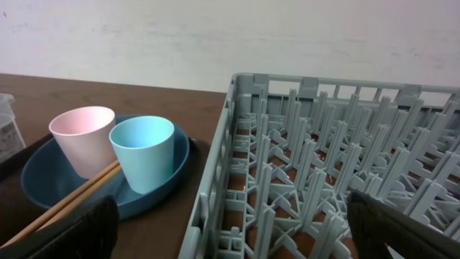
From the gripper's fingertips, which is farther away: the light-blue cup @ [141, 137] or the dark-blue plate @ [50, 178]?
the dark-blue plate

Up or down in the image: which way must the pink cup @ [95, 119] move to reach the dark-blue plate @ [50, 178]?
down

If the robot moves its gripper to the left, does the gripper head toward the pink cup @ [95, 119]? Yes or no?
yes

